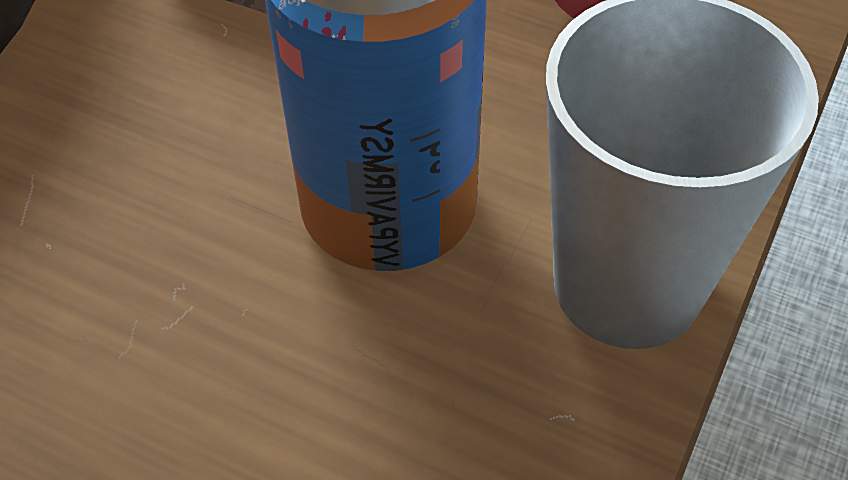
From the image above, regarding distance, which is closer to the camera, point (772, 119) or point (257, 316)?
point (772, 119)

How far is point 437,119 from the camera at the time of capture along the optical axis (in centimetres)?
31.7

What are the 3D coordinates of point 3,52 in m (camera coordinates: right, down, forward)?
(-0.170, -0.076, 0.442)

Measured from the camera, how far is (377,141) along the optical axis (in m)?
0.32

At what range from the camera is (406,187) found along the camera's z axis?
1.102 ft

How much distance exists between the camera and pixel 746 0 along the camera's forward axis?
0.46 metres

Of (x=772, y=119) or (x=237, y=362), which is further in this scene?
(x=237, y=362)

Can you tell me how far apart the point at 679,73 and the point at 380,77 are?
97mm

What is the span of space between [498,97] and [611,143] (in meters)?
0.08

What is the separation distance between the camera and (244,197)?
398 mm

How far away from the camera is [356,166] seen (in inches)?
12.89

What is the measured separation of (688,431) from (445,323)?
8.5 cm

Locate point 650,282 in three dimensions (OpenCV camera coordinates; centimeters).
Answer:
(6.6, 1.2, 31.9)

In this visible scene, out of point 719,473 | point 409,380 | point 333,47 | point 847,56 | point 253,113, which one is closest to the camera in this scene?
point 333,47

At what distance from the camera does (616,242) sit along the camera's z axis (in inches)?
12.02

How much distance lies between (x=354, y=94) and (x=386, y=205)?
5.0 centimetres

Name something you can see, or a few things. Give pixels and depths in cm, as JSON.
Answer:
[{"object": "cup", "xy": [671, 121], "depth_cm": 34.6}]

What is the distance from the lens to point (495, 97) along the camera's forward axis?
16.76 inches
